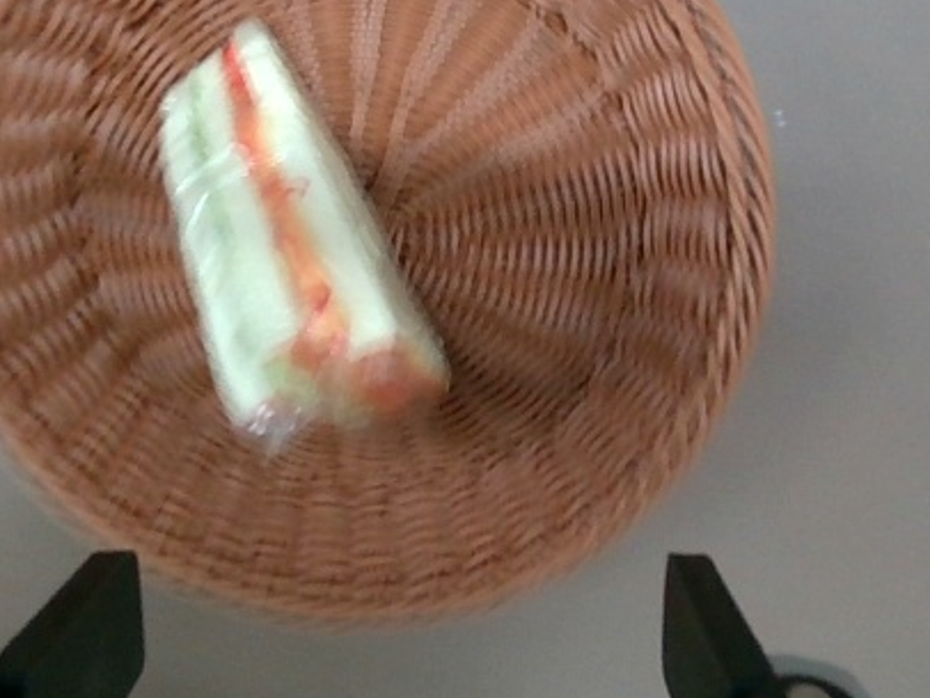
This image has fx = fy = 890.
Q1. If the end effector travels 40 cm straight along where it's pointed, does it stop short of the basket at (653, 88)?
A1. no

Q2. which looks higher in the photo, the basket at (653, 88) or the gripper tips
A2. the basket at (653, 88)

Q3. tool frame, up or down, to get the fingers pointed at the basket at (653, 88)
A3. up

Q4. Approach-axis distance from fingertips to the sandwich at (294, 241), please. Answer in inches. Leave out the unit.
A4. 3.9

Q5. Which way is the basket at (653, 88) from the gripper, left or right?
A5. right

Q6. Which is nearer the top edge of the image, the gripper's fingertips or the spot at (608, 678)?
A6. the gripper's fingertips

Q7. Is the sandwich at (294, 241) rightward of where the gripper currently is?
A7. no

